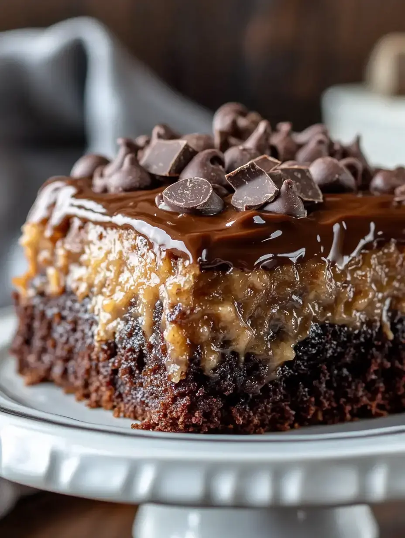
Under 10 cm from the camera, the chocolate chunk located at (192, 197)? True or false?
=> False
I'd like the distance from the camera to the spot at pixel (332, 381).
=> Approx. 26.2 cm
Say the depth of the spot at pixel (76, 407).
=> Approx. 26.7 cm
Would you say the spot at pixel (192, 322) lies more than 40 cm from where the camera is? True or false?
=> False
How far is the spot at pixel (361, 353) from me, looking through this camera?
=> Approx. 26.4 cm
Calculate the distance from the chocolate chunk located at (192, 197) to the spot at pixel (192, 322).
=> Approx. 2.8 cm
